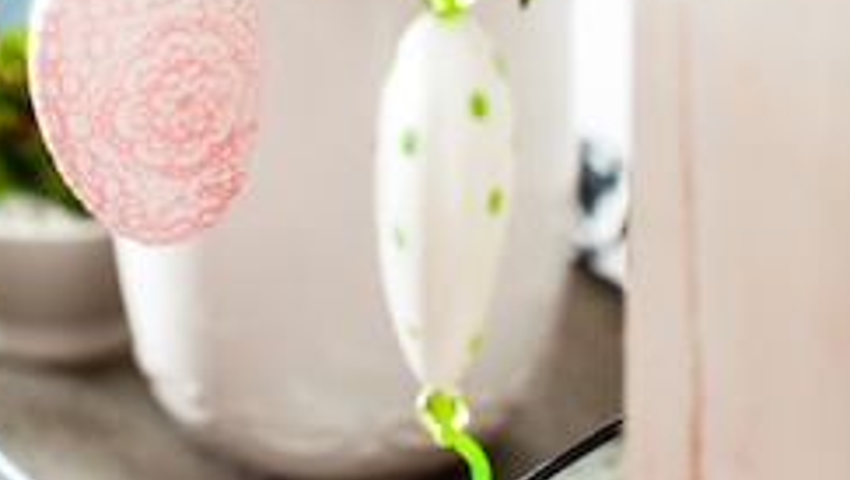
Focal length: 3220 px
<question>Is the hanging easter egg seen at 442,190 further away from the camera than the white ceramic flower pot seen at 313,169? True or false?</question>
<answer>False</answer>
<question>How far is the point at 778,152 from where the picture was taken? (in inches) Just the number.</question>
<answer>20.7</answer>
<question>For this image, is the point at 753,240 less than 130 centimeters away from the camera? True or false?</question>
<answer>True</answer>
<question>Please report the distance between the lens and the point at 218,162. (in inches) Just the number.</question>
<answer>23.5</answer>
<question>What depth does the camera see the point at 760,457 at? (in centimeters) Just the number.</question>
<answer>53.8</answer>
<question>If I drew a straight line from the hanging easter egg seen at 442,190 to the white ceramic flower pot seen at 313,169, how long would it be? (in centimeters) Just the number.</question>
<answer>18.1</answer>
